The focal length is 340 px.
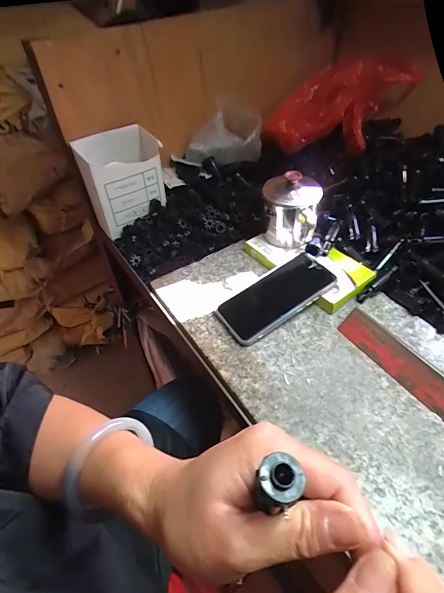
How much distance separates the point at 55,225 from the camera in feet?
3.648

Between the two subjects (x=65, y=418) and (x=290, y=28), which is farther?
(x=290, y=28)

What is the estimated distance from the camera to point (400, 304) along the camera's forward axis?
46.5 centimetres

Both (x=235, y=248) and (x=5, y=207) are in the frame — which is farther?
(x=5, y=207)

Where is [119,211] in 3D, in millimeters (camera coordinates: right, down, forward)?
(-176, -146, 583)

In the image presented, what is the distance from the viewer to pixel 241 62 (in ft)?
2.208

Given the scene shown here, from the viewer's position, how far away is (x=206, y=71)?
2.112 feet

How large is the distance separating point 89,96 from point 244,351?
1.466 feet

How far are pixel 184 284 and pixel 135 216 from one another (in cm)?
18.2

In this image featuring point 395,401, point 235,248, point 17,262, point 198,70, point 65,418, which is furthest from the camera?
point 17,262

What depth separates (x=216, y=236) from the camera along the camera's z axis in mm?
591

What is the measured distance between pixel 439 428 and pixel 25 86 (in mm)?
1016

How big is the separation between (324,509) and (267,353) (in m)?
0.273

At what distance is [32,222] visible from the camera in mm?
1014

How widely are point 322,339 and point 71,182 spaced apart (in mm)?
836

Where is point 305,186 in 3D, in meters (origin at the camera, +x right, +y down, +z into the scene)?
(0.118, -0.156, 0.481)

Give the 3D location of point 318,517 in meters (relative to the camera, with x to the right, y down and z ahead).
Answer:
(0.041, 0.094, 0.144)

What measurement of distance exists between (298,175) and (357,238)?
0.133m

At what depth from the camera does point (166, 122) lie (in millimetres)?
730

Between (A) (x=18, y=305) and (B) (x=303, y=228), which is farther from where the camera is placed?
(A) (x=18, y=305)

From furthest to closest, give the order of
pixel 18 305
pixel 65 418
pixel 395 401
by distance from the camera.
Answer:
pixel 18 305 > pixel 395 401 > pixel 65 418

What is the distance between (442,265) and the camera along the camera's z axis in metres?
0.466

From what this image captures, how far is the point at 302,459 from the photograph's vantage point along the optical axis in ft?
0.514
